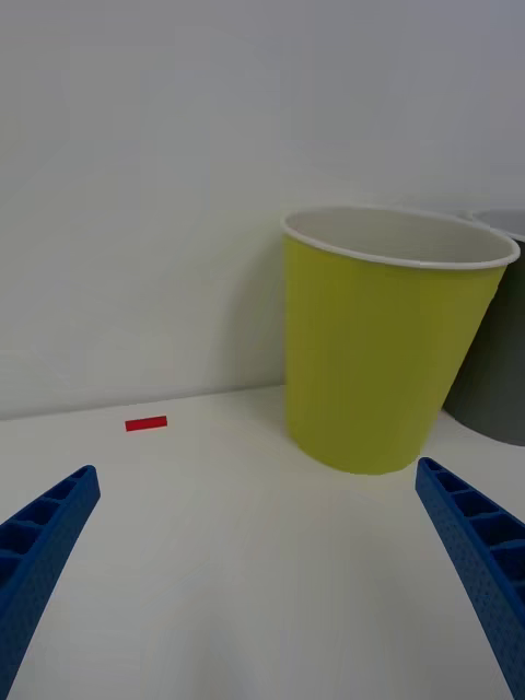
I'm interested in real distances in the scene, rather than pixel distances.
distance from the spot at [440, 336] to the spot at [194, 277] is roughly 25.1 cm
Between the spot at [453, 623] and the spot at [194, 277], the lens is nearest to the spot at [453, 623].
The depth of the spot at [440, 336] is 34.4 cm.
